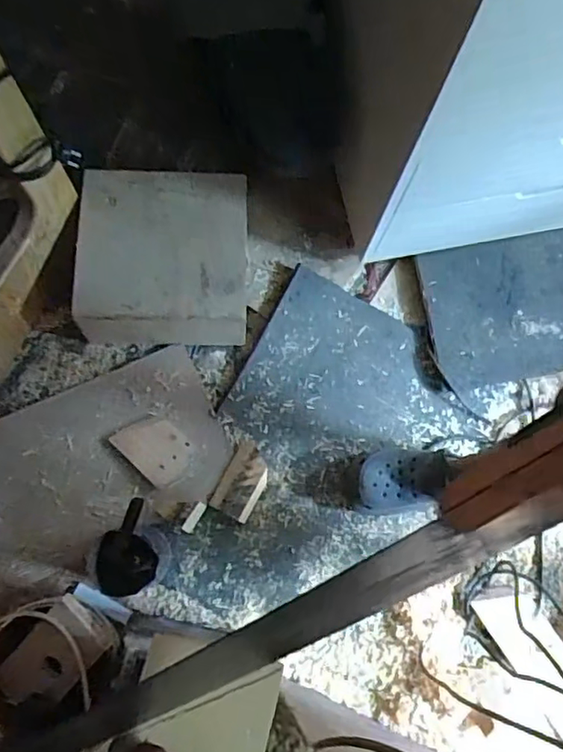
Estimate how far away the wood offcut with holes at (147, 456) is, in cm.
109.4
